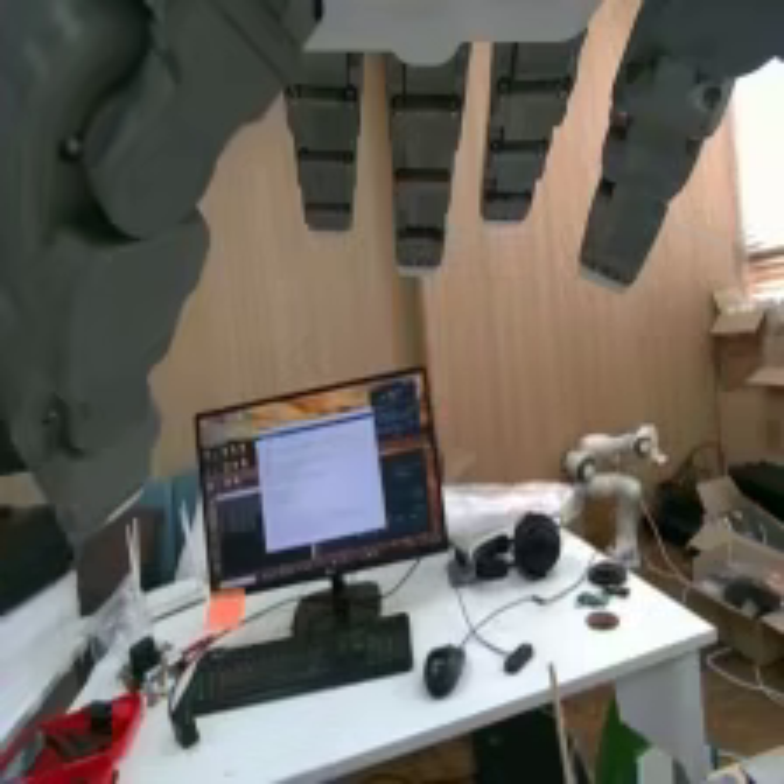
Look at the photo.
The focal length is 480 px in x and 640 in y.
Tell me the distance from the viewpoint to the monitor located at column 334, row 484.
Estimated at 106.3cm.
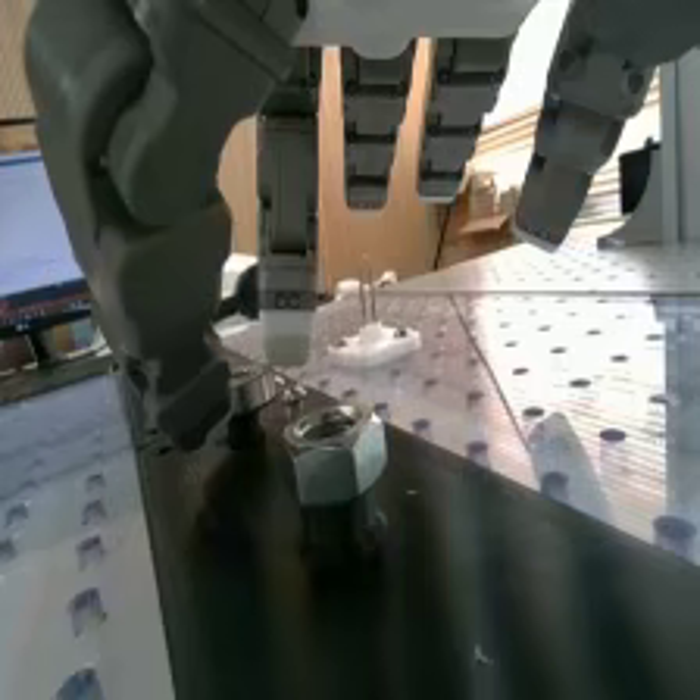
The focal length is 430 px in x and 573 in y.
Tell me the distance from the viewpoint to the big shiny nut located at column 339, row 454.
Estimated at 7.5cm.
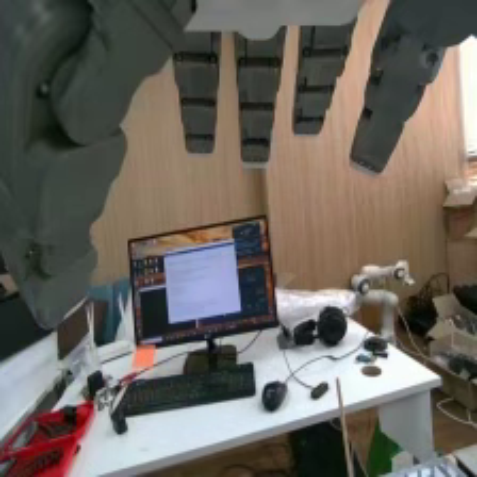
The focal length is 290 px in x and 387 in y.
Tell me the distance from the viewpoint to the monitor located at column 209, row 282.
Estimated at 107.8cm.
